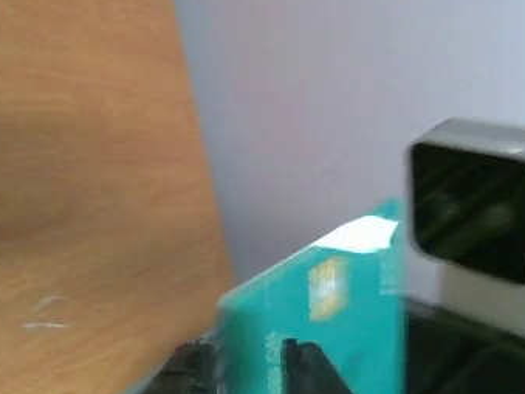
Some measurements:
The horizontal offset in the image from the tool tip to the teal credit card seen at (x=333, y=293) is 1.7 cm right.
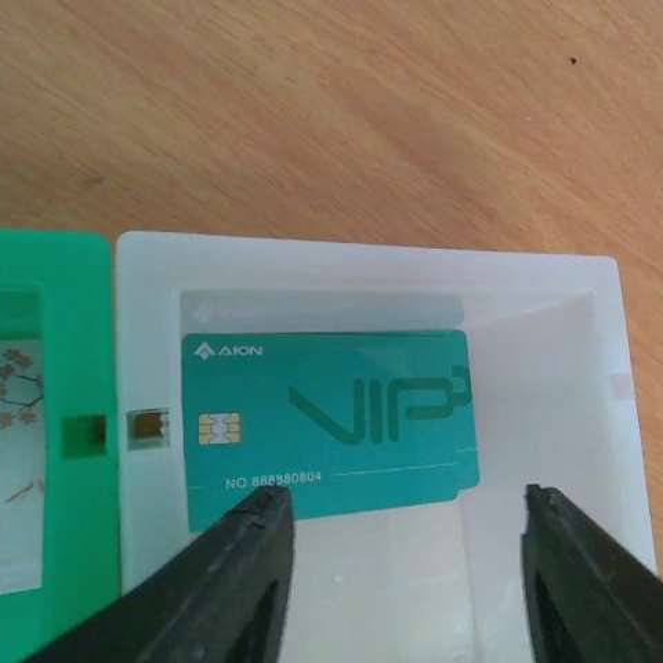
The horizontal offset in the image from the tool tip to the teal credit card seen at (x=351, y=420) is 1.8 cm left.
